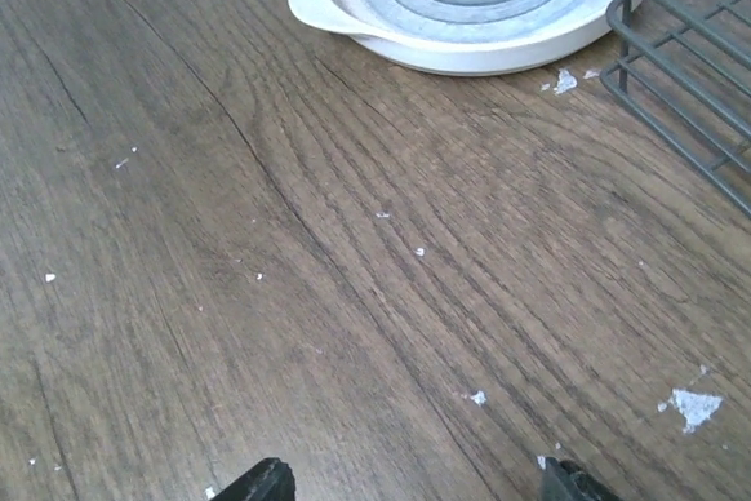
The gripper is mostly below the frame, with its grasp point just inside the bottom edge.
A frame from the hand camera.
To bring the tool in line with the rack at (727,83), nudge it right.
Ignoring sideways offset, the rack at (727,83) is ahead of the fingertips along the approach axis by 18.8 centimetres.
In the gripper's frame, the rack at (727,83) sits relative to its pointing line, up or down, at 6.8 centimetres up.
